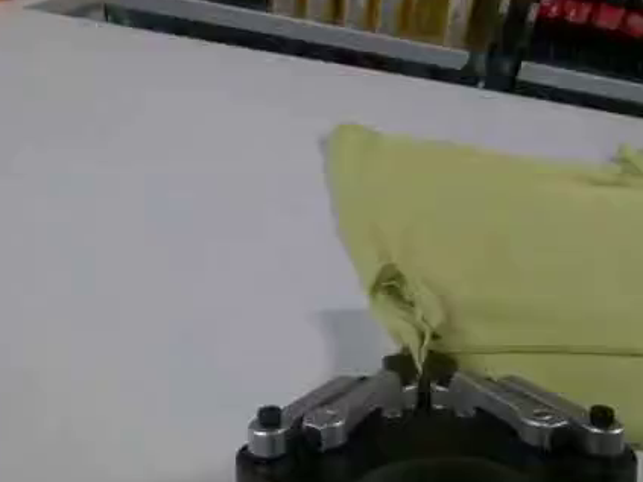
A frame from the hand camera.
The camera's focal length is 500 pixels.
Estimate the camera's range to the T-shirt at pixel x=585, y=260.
0.320 m.
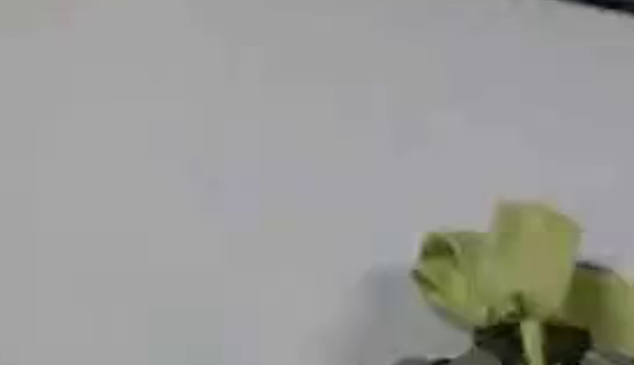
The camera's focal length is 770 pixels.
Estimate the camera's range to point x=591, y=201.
0.313 m.
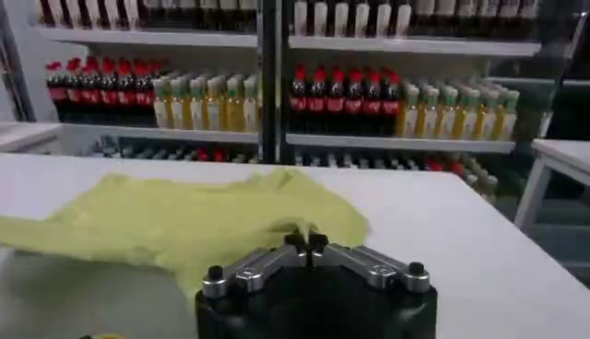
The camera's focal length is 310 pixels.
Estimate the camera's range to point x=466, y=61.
1.392 m.
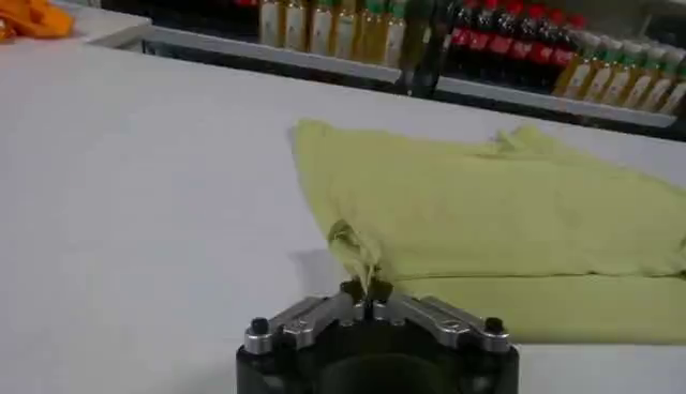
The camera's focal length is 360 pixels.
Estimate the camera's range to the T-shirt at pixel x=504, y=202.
0.368 m.
